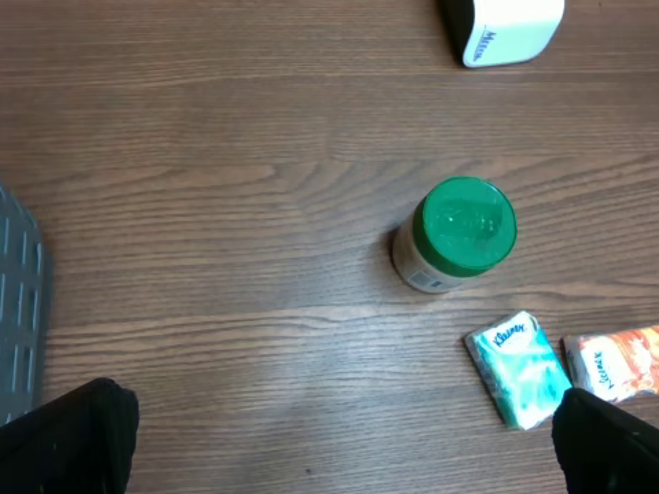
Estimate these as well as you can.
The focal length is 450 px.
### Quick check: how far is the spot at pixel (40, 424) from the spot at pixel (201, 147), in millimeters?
About 330 mm.

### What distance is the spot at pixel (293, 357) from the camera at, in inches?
About 13.2 in.

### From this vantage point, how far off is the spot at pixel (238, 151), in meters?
About 0.379 m.

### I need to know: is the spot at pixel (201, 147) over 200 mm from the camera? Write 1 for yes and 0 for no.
1

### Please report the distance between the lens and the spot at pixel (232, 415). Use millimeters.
About 320 mm.

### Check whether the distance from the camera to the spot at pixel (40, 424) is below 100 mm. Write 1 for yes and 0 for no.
1

